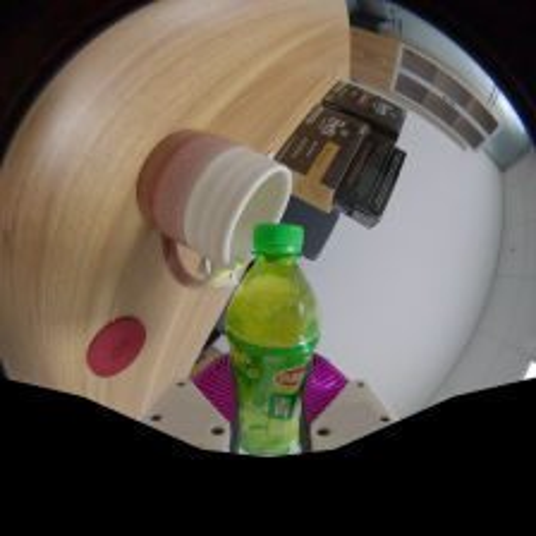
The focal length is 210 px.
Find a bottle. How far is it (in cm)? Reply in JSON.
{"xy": [276, 336], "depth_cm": 9.1}
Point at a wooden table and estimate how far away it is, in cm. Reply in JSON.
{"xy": [144, 120], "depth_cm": 8.4}
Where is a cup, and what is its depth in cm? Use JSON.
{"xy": [223, 197], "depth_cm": 9.5}
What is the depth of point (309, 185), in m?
0.271
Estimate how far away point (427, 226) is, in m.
1.317
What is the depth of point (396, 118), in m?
0.228
